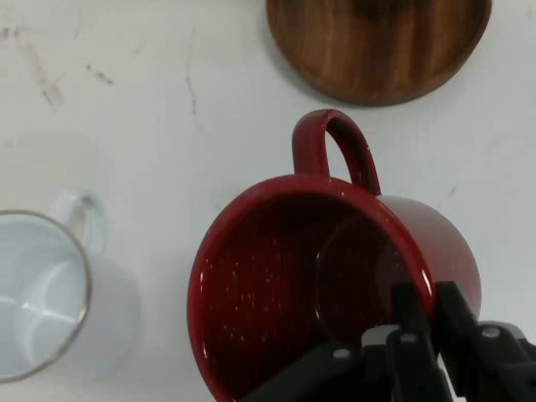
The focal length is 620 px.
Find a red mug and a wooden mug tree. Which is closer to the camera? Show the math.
Red mug: pixel (299, 264), depth ≈ 26.0 cm
Wooden mug tree: pixel (365, 51), depth ≈ 38.4 cm
Compare the depths: 26.0 < 38.4
Closer: red mug
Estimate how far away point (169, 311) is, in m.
0.361
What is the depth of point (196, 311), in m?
0.217
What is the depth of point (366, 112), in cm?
38.7
